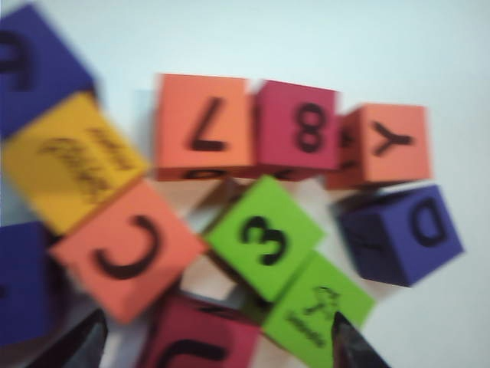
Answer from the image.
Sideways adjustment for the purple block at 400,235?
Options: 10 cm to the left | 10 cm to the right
10 cm to the right

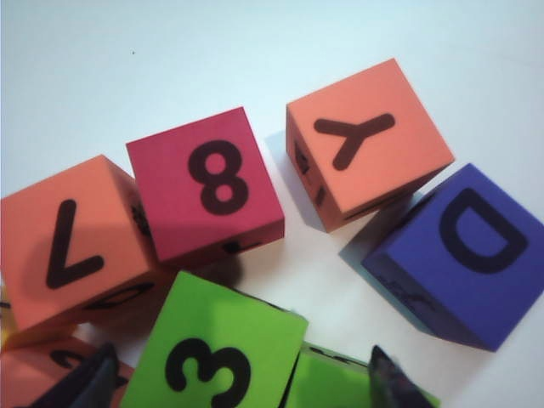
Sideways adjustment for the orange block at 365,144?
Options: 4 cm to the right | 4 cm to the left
4 cm to the right

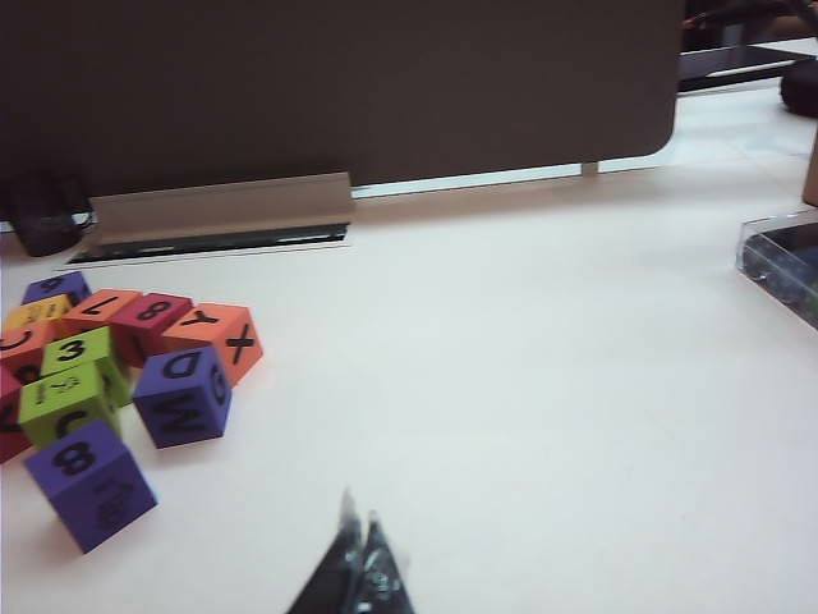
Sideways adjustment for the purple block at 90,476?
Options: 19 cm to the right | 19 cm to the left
19 cm to the left

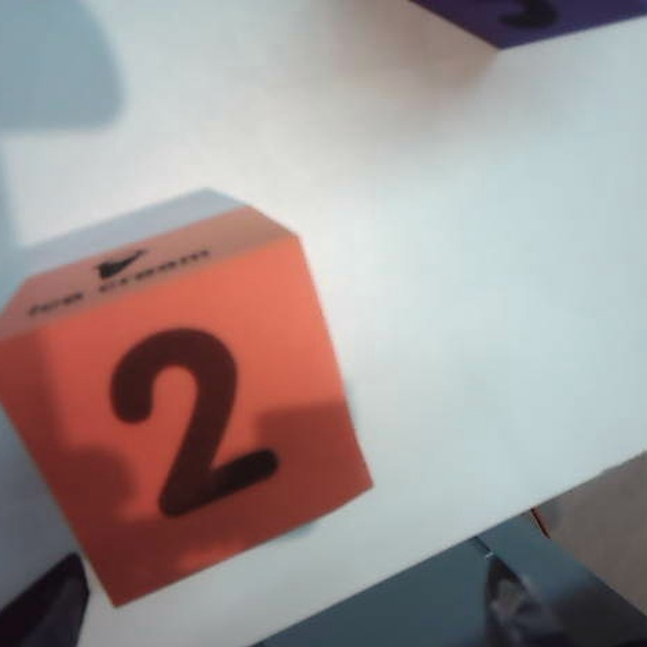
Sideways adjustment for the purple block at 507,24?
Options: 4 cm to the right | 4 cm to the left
4 cm to the right

